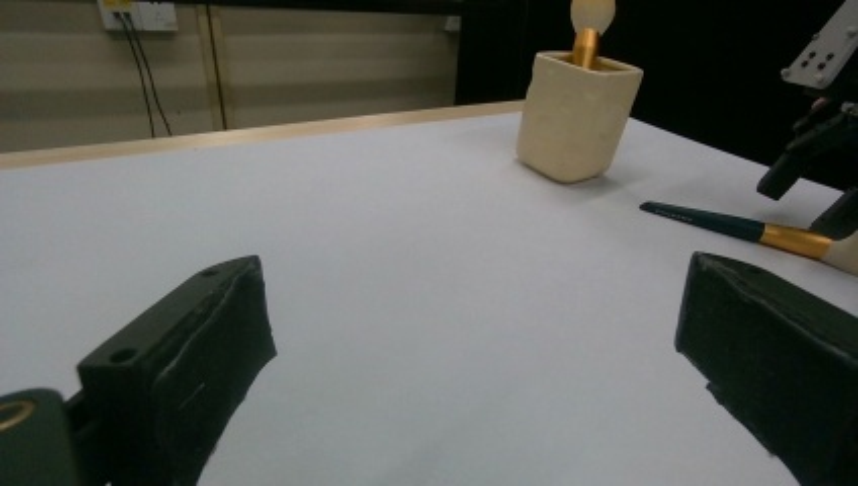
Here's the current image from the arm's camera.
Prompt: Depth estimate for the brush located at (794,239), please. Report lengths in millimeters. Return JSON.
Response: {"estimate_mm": 364}

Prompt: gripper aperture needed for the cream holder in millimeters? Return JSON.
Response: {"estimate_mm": 95}

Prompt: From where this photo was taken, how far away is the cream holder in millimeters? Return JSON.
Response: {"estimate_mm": 389}

